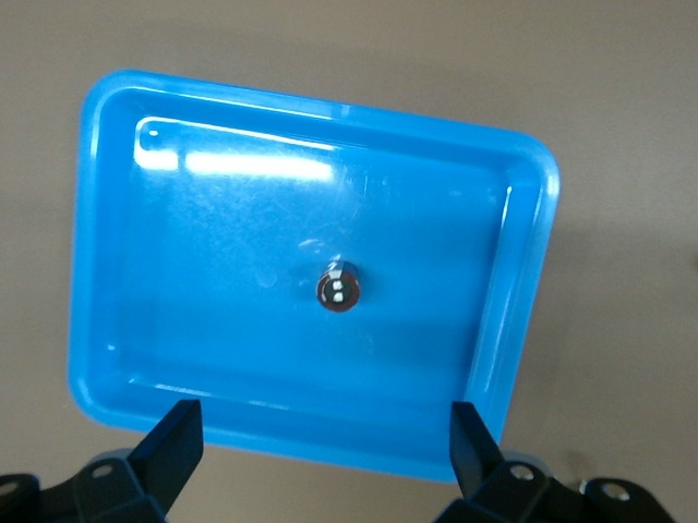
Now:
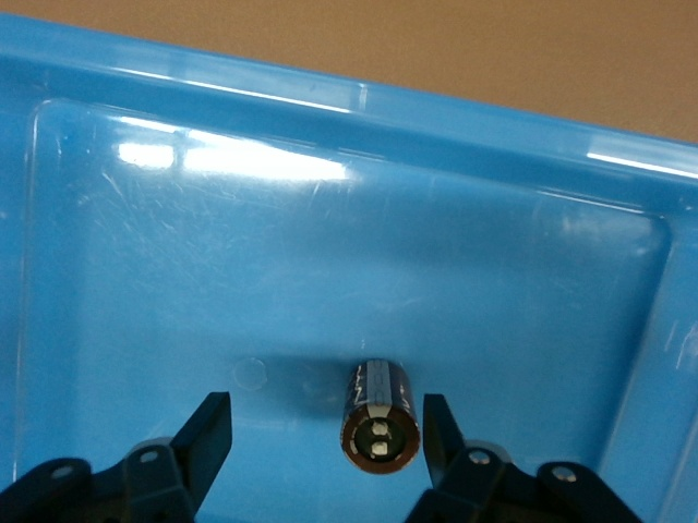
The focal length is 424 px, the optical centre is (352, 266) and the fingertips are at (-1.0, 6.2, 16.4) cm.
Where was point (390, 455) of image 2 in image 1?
[344, 301]
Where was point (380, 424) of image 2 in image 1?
[336, 282]
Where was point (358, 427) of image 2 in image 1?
[325, 285]
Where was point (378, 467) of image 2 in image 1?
[338, 308]
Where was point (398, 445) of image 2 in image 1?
[348, 294]
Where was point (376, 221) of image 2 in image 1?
[340, 180]
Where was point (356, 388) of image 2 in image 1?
[325, 270]
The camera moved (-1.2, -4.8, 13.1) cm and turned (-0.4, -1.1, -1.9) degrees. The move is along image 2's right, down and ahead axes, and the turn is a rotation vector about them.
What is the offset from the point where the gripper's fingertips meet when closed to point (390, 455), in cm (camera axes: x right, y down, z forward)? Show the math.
In image 1: (344, 301)
Lens distortion: small
Corrected for the turn = (344, 301) rotated by (0.4, 1.1, 1.9) degrees = (351, 298)
Shift in y = 298 - 455 = -157 px
Pixels from centre = 298 - 266 = 32 px
Depth = (focal length · move down - pixels from centre · move ahead) / shift = (424 · (-4.8) - 32 · 13.1) / (-157) = (-2035.2 - 419.2) / (-157) = -2454.4 / (-157) = 15.6 cm
Right of the camera = (x - centre x) · depth / focal length = (390 - 352) · 15.6 / 424 = 1.4 cm
Down from the camera = (y - centre y) · depth / focal length = (455 - 266) · 15.6 / 424 = 7.0 cm
From the fingertips = (right, down, depth) - fingertips = (1.4, 7.0, 15.6) - (-1.0, 6.2, 16.4) = (2.4, 0.8, -0.8) cm
Between the fingers? maybe
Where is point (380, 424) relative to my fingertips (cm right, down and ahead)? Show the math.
In image 1: (336, 282)
Lens distortion: small
Corrected for the turn = (336, 282) rotated by (0.4, 1.1, 1.9) degrees = (344, 279)
Shift in y = 279 - 424 = -145 px
Pixels from centre = 279 - 266 = 13 px
Depth = (focal length · move down - pixels from centre · move ahead) / shift = (424 · (-4.8) - 13 · 13.1) / (-145) = (-2035.2 - 170.3) / (-145) = -2205.5 / (-145) = 15.2 cm
Right of the camera = (x - centre x) · depth / focal length = (380 - 352) · 15.2 / 424 = 1.0 cm
Down from the camera = (y - centre y) · depth / focal length = (424 - 266) · 15.2 / 424 = 5.7 cm
From the fingertips = (right, down, depth) - fingertips = (1.0, 5.7, 15.2) - (-1.0, 6.2, 16.4) = (2.0, -0.5, -1.2) cm
Between the fingers? maybe
